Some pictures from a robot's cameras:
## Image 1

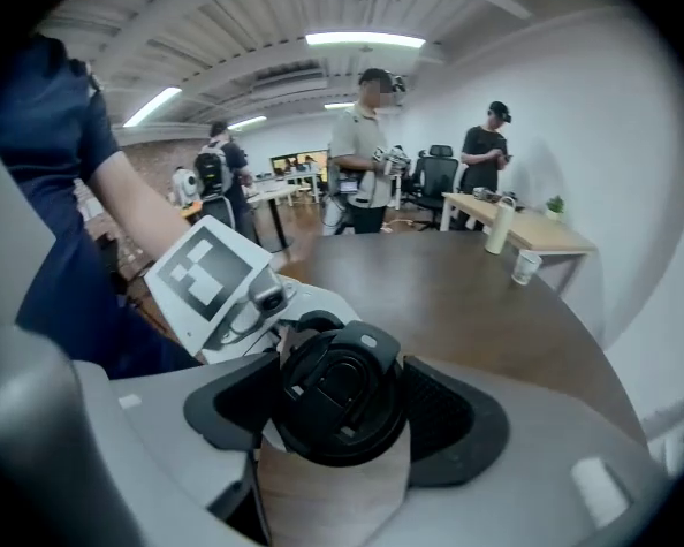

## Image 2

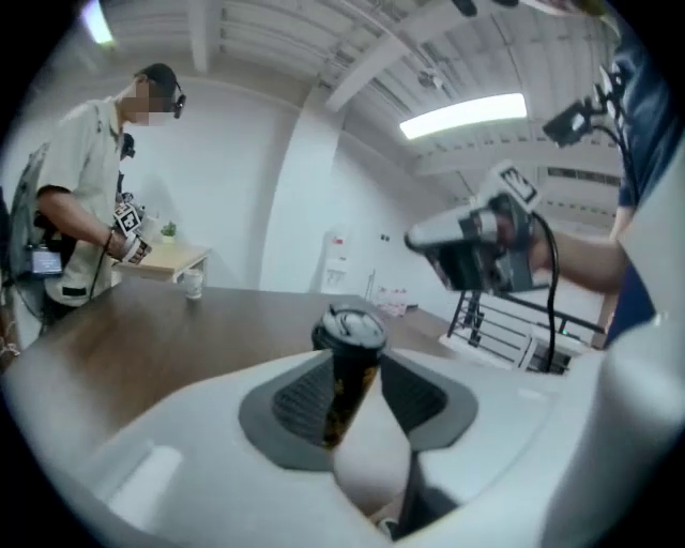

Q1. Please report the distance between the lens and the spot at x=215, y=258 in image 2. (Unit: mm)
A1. 1409 millimetres

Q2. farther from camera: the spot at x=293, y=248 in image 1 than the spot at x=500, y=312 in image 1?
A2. yes

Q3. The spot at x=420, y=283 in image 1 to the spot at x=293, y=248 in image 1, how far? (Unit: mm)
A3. 2285 millimetres

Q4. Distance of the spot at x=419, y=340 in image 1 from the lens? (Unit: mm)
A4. 309 millimetres

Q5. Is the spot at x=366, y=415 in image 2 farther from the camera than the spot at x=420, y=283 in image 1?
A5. no

